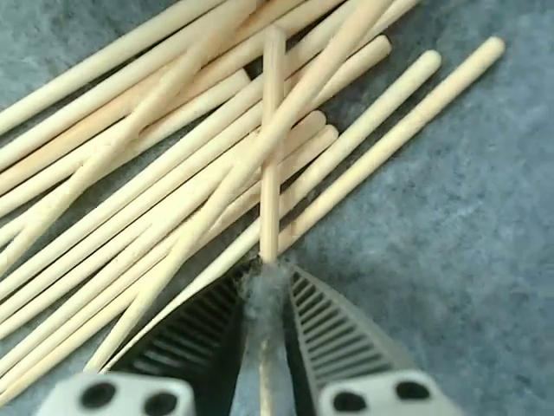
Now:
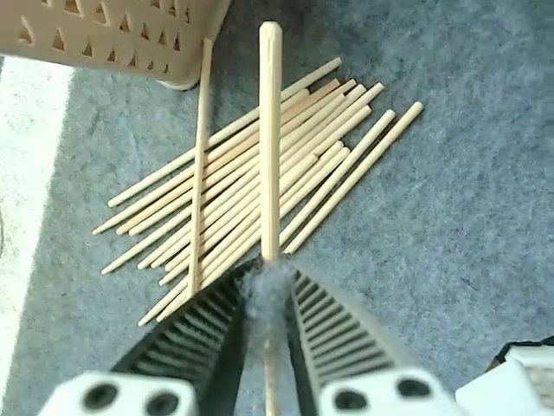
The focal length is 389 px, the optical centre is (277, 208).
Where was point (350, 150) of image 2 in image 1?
[339, 132]
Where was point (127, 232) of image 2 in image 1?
out of view
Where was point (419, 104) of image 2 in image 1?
[496, 43]
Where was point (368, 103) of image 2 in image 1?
[384, 31]
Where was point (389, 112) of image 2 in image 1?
[429, 56]
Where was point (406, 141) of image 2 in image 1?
[454, 122]
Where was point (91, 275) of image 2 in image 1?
out of view
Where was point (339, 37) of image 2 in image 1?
out of view
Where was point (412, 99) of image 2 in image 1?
[480, 31]
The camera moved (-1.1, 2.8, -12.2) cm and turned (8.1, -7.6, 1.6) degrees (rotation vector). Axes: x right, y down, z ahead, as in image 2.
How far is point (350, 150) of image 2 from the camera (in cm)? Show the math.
Same point in image 1: (339, 132)
Lens distortion: small
Without the rotation = (339, 132) rotated by (-8.1, 7.6, -1.6) degrees = (390, 184)
Disparity in x = 390 − 350 = 40 px
Pixels from centre = 390 − 277 = 113 px
Depth = (focal length × move right − pixels from centre × move ahead) ÷ disparity = (389 × (-1.1) − 113 × (-12.2)) ÷ 40 = (-427.9 − (-1378.6)) ÷ 40 = 950.7 ÷ 40 = 23.8 cm
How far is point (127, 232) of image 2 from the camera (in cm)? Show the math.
Same point in image 1: out of view, so can't triangulate
Depth by eye ≈ 29.7 cm
